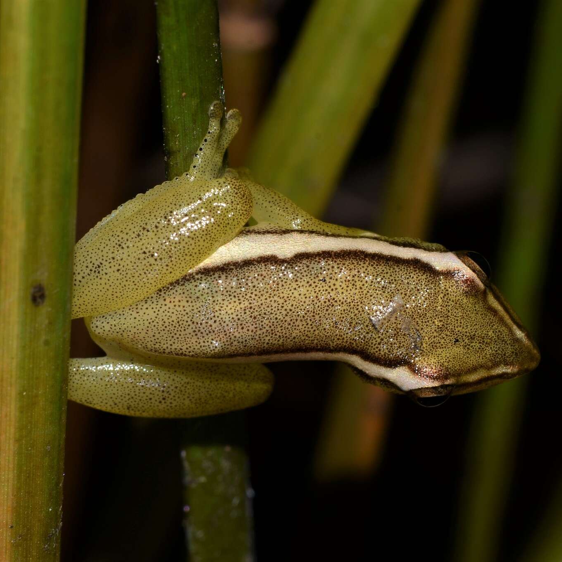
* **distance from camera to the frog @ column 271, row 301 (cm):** 5.1
